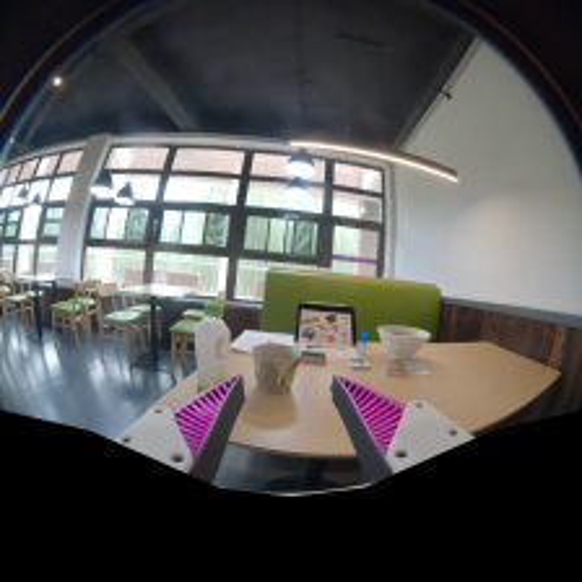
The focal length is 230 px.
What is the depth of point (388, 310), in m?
1.462
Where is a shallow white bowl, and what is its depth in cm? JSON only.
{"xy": [404, 339], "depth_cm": 63.4}
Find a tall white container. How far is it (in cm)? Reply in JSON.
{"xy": [211, 346], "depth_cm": 33.6}
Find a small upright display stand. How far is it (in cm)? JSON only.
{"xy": [326, 328], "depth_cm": 90.7}
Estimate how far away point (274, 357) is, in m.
0.514
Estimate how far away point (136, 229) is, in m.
2.885
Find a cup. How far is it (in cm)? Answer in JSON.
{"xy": [274, 367], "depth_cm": 43.8}
